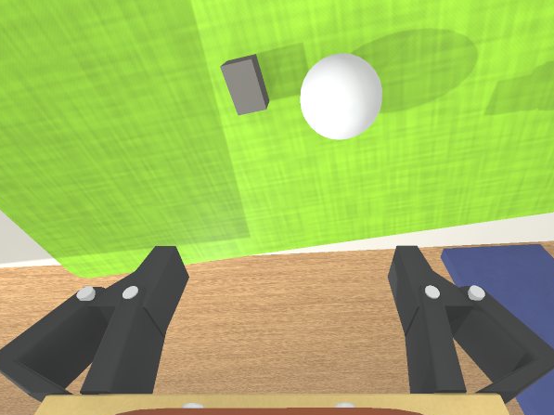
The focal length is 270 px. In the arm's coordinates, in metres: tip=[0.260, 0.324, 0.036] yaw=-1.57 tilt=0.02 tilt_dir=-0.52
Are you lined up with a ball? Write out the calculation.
Ball: pixel (341, 96)
Where the gripper would land: (294, 146)
Error right in the image ≈ 0.027 m
Error up in the image ≈ 0.052 m
Image right, in the arm's axes = (cos(yaw), sin(yaw)) = (cos(-1.57), sin(-1.57)) = (0.001, -1.000)
Image up, in the arm's axes = (-sin(yaw), cos(yaw)) = (1.000, 0.001)
Move = error right × image right + error up × image up = 0.027 × (0.001, -1.000) + 0.052 × (1.000, 0.001) = (0.052, -0.027) m
New position = tip + move = (0.260, 0.324) + (0.052, -0.027) = (0.312, 0.297) m
Distance to move = √(0.052² + (-0.027)²) = 0.059 m
Lined up (within 0.02 m)? 0.059 ≥ 0.02, so no
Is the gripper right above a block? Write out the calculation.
Block: pixel (246, 84)
Where the gripper would land: (294, 146)
Error right in the image ≈ -0.027 m
Error up in the image ≈ 0.051 m
Image right, in the arm's axes = (cos(yaw), sin(yaw)) = (cos(-1.57), sin(-1.57)) = (0.001, -1.000)
Image up, in the arm's axes = (-sin(yaw), cos(yaw)) = (1.000, 0.001)
Move = error right × image right + error up × image up = -0.027 × (0.001, -1.000) + 0.051 × (1.000, 0.001) = (0.051, 0.027) m
New position = tip + move = (0.260, 0.324) + (0.051, 0.027) = (0.311, 0.351) m
Distance to move = √(0.051² + 0.027²) = 0.058 m
Lined up (within 0.02 m)? 0.058 ≥ 0.02, so no
